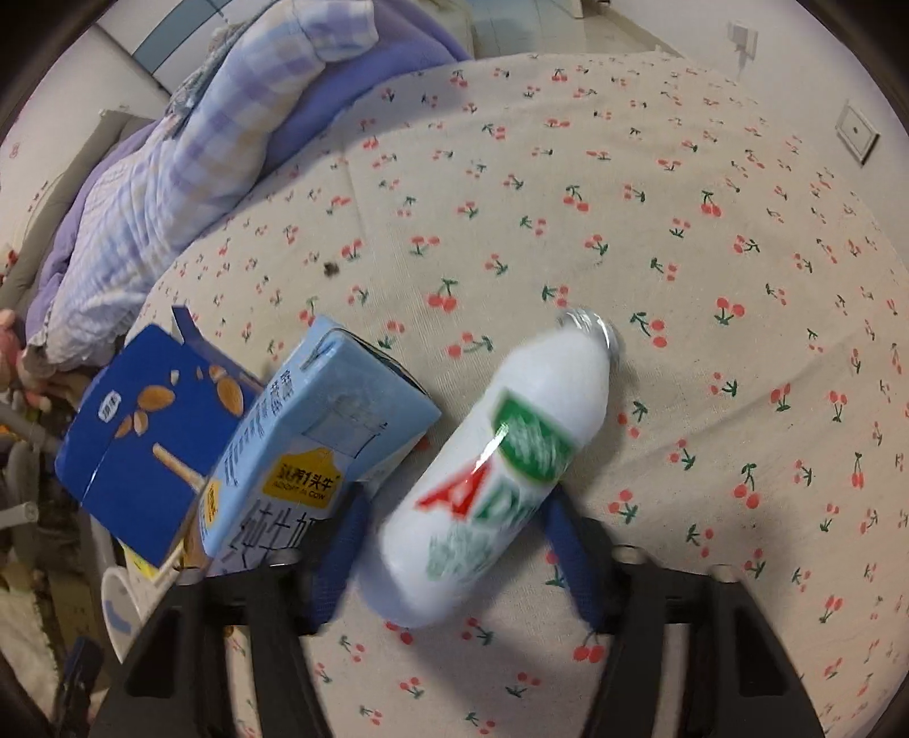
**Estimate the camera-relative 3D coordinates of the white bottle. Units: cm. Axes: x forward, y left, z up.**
[9.0, -1.1, -1.7]

